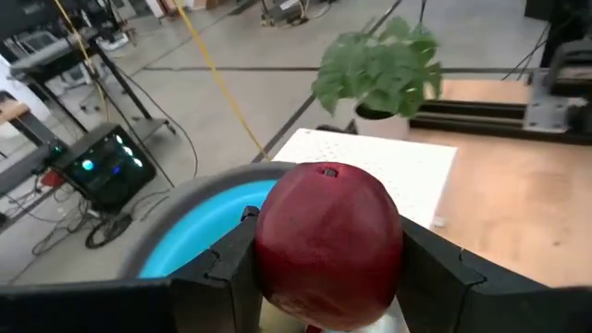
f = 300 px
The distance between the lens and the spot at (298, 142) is 43 centimetres.
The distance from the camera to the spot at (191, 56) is 441 centimetres.
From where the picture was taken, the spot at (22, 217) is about 243 centimetres away.
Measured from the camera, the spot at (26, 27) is 205 centimetres away.
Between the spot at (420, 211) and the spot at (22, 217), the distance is 322 centimetres.
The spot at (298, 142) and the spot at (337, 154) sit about 7 centimetres from each other.
